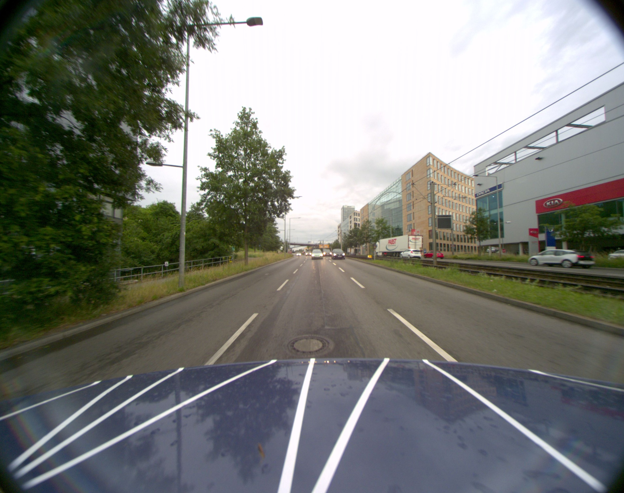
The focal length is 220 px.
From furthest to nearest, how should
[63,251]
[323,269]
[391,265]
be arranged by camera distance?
[323,269] > [391,265] > [63,251]

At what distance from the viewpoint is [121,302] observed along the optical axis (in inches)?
233

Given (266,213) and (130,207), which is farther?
(266,213)

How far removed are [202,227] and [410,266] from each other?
2563 cm

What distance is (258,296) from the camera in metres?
7.95

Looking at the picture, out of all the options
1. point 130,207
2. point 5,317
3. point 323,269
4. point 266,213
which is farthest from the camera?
point 266,213

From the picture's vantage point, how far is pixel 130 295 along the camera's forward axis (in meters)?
6.21

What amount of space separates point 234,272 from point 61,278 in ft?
34.7

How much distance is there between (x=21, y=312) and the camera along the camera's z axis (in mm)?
3923

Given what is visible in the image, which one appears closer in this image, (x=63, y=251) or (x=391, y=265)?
(x=63, y=251)

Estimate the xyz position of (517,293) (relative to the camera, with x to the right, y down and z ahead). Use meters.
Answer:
(6.24, 1.36, 6.70)

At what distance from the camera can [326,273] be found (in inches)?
573

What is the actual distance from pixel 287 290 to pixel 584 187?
4082 centimetres

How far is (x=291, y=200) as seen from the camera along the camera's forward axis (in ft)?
62.6

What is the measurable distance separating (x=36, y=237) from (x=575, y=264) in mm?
29365

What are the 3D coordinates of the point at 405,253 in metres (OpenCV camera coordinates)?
(13.96, 0.67, 33.11)

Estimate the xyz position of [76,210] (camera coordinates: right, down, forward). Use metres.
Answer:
(-4.91, -0.80, 4.55)

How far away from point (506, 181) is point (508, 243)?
12.3 meters

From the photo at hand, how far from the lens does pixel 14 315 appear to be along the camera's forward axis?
3720 mm

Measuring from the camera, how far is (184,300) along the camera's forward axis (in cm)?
760

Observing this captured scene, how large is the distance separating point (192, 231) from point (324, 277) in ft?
80.6

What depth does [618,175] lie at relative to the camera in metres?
24.6

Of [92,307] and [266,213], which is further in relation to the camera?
[266,213]
